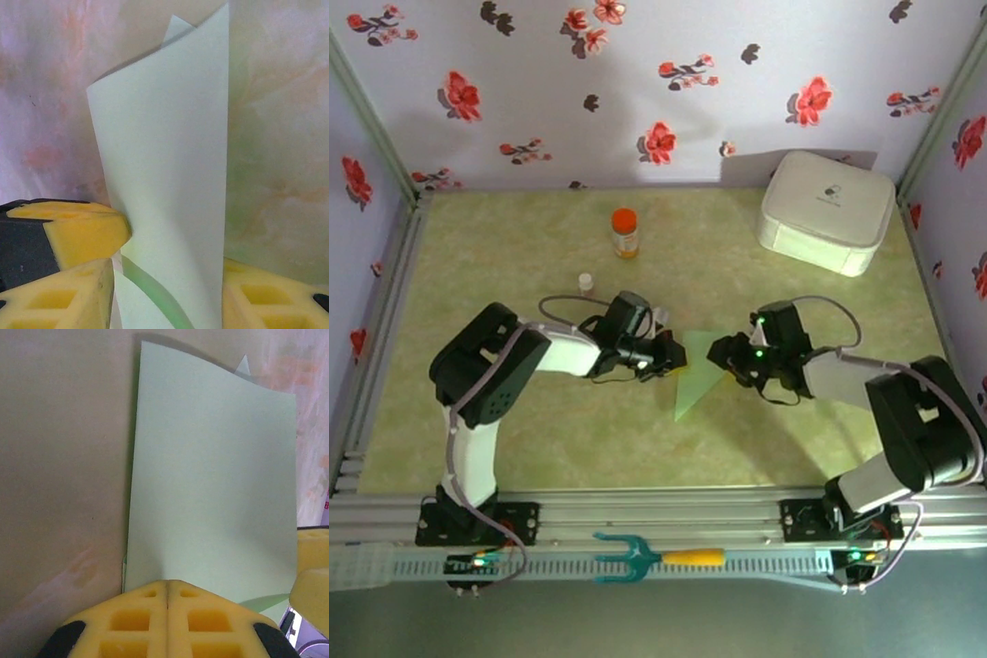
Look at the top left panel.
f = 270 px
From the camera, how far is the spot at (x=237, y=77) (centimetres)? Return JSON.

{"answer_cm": 8.7}

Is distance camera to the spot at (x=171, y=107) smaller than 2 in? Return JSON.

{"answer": false}

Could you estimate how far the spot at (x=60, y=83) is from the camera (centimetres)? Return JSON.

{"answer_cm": 16.9}

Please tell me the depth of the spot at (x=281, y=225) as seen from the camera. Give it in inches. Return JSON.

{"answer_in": 3.5}

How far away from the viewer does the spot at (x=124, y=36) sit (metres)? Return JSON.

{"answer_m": 0.118}

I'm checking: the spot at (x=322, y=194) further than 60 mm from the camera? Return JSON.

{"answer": true}

